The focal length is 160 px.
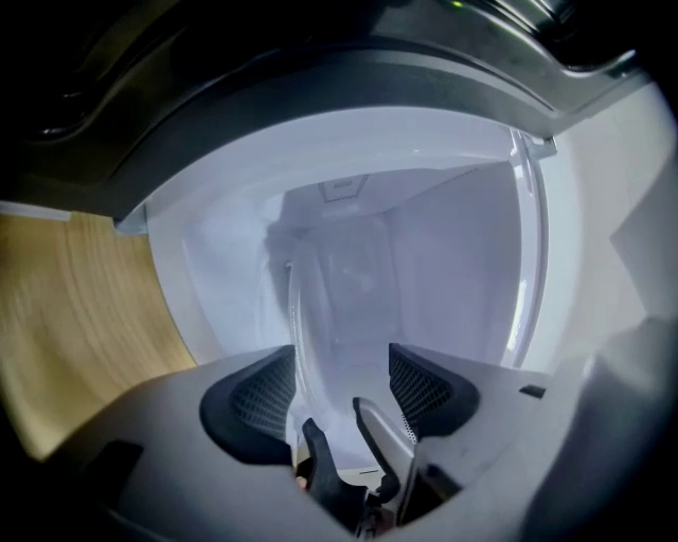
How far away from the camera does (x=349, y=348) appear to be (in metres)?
0.34

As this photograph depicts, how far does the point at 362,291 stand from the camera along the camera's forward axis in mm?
353

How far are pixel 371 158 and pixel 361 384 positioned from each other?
0.32 metres

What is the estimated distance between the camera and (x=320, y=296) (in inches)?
12.62

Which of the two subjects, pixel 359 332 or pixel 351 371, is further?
pixel 359 332

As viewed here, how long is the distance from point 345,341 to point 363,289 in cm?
13.3

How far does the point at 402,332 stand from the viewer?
34.8cm

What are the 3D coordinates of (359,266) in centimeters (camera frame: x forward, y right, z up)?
(34.2, 3.8, 0.6)

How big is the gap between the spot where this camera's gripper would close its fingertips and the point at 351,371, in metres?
0.23

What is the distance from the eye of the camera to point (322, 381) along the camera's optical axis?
230 millimetres

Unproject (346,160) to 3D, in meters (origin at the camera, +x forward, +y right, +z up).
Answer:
(0.064, 0.002, 0.049)

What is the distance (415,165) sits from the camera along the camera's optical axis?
2.73 inches

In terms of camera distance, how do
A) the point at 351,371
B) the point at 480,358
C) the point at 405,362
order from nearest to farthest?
the point at 405,362
the point at 480,358
the point at 351,371

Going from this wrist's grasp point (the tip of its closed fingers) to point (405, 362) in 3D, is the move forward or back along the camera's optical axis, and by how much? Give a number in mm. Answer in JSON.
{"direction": "back", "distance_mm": 37}

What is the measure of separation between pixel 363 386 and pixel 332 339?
0.13 meters

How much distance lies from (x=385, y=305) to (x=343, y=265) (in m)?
0.13

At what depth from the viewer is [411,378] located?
67 millimetres

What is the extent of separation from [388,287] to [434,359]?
0.29 metres

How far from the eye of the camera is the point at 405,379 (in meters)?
0.07

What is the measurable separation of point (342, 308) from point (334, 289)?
50 mm

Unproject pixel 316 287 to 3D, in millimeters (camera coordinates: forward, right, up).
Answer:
(308, -50, -36)

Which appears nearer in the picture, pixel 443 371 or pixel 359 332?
pixel 443 371

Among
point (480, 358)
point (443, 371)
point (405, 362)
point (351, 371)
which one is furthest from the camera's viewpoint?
point (351, 371)

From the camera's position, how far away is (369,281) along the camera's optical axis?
34.7 centimetres

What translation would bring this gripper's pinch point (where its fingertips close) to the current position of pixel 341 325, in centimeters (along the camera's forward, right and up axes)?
(25.7, -0.9, -8.1)

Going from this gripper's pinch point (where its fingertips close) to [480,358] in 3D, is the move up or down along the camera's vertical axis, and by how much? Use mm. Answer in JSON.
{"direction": "down", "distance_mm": 50}

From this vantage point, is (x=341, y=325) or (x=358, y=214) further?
(x=341, y=325)
